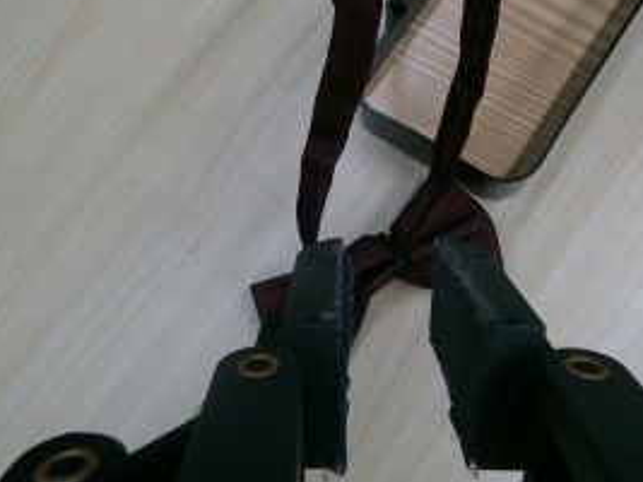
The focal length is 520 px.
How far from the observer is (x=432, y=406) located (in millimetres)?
245

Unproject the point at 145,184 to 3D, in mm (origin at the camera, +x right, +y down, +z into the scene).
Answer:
(-95, -31, 289)

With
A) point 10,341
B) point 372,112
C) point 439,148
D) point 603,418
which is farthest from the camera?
point 10,341

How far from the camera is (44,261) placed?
0.940 ft

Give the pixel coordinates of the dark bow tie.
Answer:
(400, 256)

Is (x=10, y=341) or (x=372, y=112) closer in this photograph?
(x=372, y=112)

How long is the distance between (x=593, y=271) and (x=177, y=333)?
21.0 cm

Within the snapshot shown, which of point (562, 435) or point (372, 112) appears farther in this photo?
point (372, 112)

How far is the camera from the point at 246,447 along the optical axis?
57 mm

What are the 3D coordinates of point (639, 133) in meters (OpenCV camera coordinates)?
(0.164, -0.055, 0.263)

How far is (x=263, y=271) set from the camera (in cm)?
27.0

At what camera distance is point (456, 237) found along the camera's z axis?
244 mm

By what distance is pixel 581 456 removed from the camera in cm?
5.7

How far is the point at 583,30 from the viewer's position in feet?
0.886

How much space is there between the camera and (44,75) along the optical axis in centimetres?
31.4

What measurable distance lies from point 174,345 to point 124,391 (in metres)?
0.034

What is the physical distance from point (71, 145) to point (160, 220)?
0.072m

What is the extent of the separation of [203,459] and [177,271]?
22.9cm
